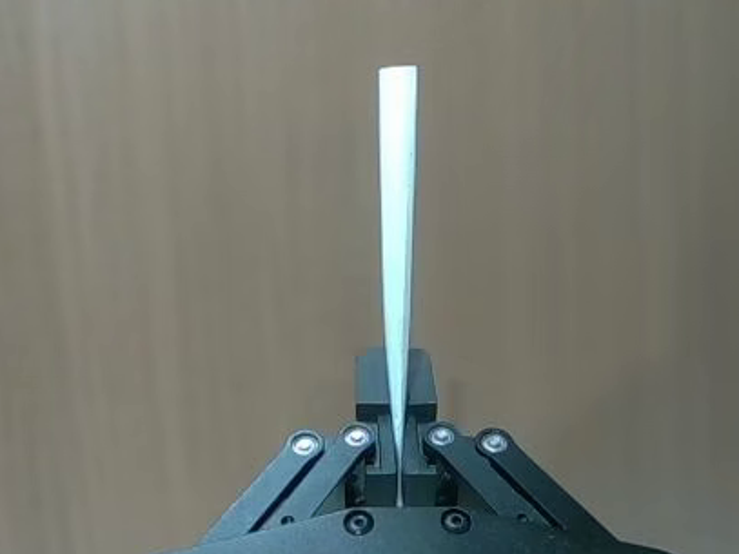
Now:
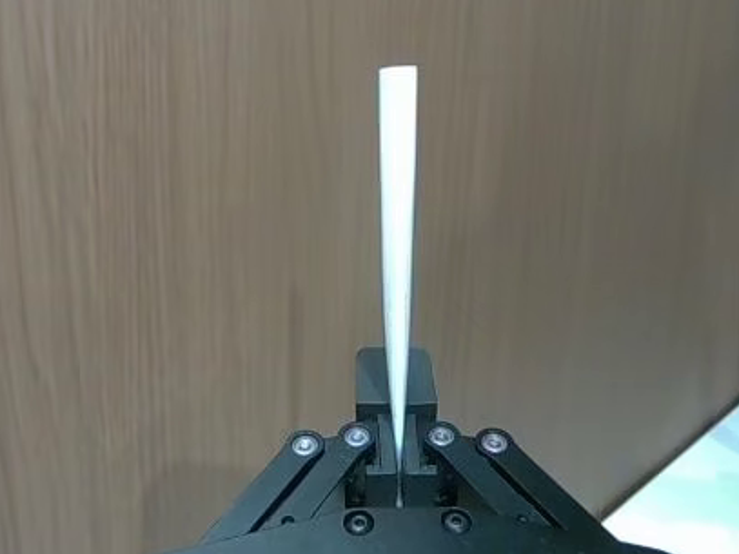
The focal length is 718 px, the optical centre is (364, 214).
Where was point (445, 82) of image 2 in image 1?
[610, 244]
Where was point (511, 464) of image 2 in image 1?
on the gripper
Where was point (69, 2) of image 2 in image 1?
[301, 231]
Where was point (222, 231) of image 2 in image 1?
hidden
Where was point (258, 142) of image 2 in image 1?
[439, 309]
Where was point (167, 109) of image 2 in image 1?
[368, 292]
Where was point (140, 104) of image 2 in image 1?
[349, 290]
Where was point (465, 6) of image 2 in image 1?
[626, 178]
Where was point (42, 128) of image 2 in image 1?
[284, 312]
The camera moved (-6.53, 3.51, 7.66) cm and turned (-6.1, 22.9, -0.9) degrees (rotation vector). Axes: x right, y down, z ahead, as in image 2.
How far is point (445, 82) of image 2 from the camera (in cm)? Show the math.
Match in image 1: (610, 244)
Lens distortion: small
With the camera's turn undone = (610, 244) rotated by (6.1, -22.9, 0.9) degrees = (314, 168)
Parallax in x = 314 - 445 = -131 px
Pixels from centre = 314 - 364 = -50 px
Depth = (focal length · move right - pixels from centre · move ahead) / parallax = (718 · (-6.53) - (-50) · 7.66) / (-131) = (-4688.54 - (-383)) / (-131) = -4305.54 / (-131) = 32.9 cm
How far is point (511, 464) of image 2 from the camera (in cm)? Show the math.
Match in image 1: it moves with the camera, so can't triangulate
Depth ≈ 13.5 cm
